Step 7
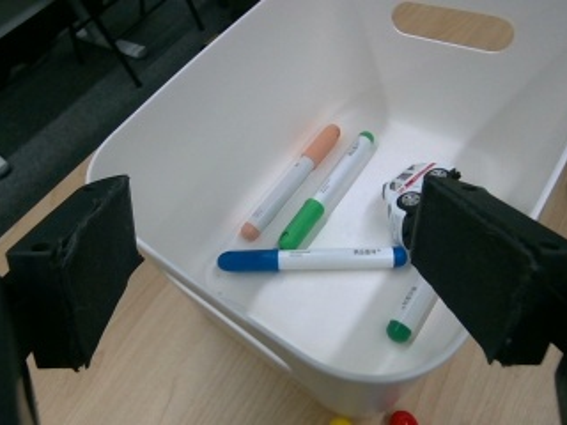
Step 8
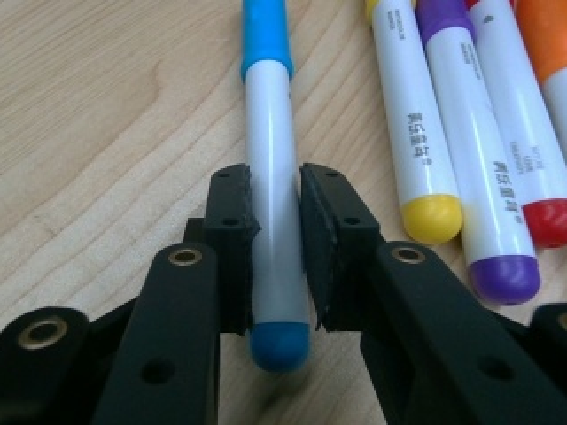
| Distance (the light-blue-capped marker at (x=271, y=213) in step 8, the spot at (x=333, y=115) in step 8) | 2 in |
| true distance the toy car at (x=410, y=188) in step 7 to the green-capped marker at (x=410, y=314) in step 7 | 3 in |
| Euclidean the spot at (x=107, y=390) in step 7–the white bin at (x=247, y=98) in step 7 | 9 in |
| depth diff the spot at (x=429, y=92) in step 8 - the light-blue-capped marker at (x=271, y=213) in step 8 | 1 in |
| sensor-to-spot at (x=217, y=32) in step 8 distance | 6 in |
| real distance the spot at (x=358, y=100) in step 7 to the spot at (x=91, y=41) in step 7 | 78 in |
